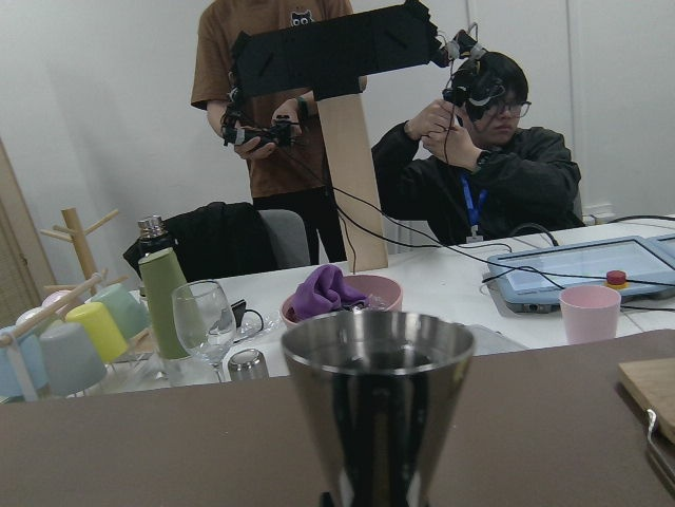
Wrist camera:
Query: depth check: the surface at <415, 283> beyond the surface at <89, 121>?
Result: No.
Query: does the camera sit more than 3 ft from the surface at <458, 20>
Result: Yes.
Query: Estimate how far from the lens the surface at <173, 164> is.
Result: Estimated at 8.1 ft.
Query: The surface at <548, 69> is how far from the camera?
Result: 7.4 ft.
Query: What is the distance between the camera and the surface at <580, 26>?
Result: Close to 7.2 ft.
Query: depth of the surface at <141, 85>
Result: I'd estimate 7.8 ft.
